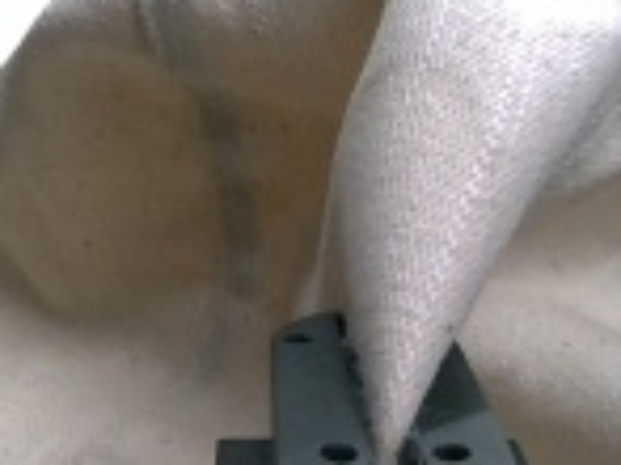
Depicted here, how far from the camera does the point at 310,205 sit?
0.513 ft

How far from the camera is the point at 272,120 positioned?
0.481ft

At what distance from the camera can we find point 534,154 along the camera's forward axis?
4.18 inches

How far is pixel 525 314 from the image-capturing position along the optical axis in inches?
5.65

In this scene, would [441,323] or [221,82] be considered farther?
[221,82]

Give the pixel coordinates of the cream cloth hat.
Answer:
[179,251]

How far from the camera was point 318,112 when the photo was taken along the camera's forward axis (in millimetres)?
145

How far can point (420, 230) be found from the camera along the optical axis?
98 millimetres

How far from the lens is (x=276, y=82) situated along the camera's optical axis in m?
0.14

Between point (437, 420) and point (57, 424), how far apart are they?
7.7 centimetres

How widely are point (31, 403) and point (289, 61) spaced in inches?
2.69

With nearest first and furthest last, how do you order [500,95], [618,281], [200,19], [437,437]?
[437,437] < [500,95] < [200,19] < [618,281]

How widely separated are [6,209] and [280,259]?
0.05 metres

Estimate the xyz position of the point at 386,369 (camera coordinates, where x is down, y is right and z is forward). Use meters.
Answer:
(0.014, 0.008, 0.093)

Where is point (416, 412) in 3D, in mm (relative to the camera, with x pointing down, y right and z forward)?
(18, 11, 92)

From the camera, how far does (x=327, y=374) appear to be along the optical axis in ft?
0.32

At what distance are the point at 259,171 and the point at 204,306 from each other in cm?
2.6

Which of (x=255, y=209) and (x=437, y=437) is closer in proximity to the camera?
(x=437, y=437)
